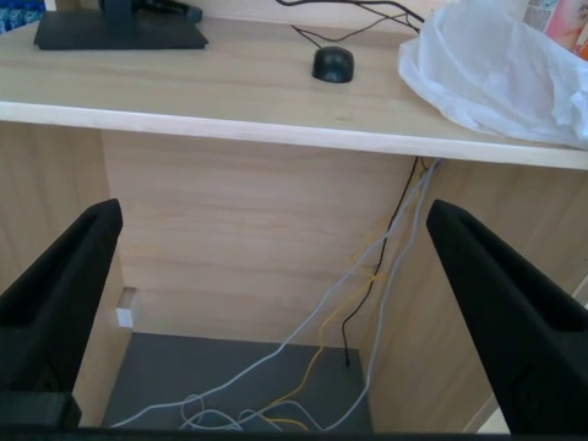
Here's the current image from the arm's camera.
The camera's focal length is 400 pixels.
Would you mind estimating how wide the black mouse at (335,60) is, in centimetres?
5.2

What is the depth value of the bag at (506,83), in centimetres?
37.0

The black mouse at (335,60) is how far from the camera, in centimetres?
49.9

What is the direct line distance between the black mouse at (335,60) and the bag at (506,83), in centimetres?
20.0

